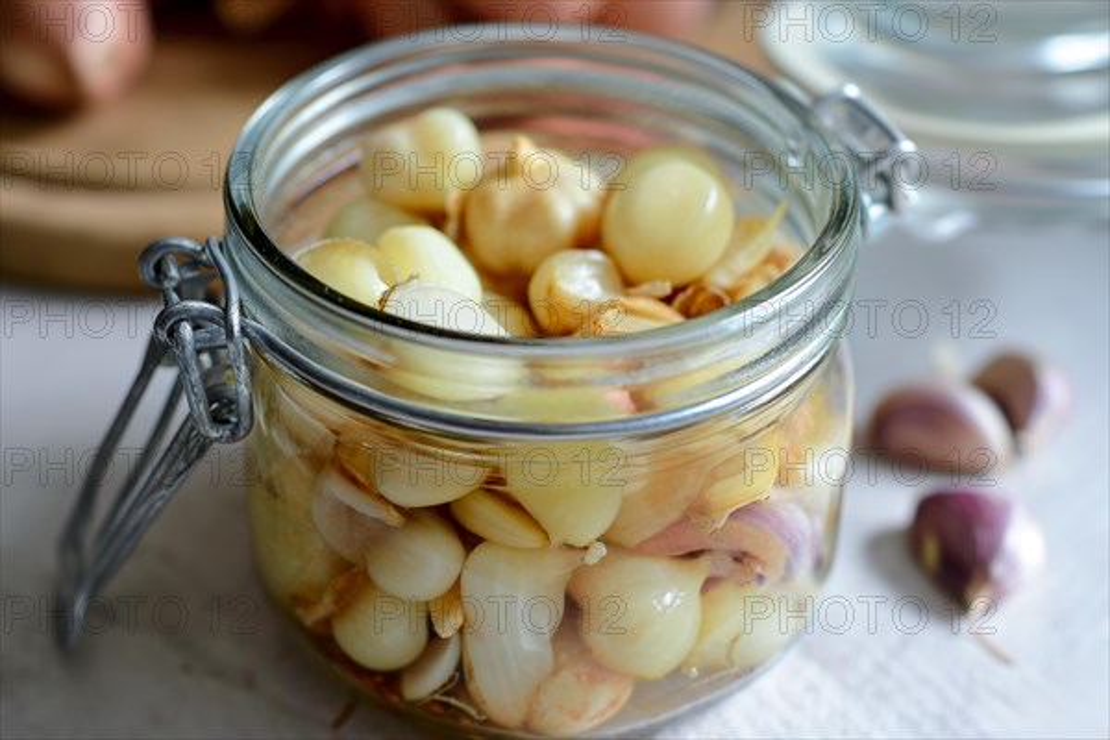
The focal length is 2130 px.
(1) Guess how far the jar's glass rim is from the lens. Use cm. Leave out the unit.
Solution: 29.9
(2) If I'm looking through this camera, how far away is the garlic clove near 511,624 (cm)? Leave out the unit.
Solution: 31.7
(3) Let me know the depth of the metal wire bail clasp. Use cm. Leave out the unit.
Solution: 33.7
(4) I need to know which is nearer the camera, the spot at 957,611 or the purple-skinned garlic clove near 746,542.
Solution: purple-skinned garlic clove near 746,542
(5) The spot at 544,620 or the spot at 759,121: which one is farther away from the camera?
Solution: spot at 759,121
